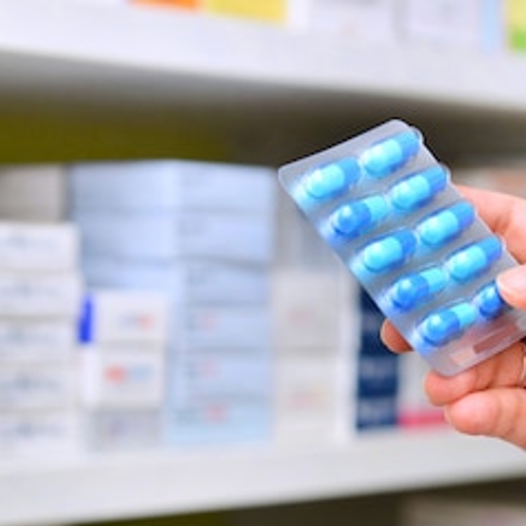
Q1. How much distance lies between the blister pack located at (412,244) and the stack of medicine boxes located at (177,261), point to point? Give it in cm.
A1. About 37.6 centimeters

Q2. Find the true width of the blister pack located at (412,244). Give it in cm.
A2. About 4.5 centimeters

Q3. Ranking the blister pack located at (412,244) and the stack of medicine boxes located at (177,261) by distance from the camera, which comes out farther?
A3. The stack of medicine boxes

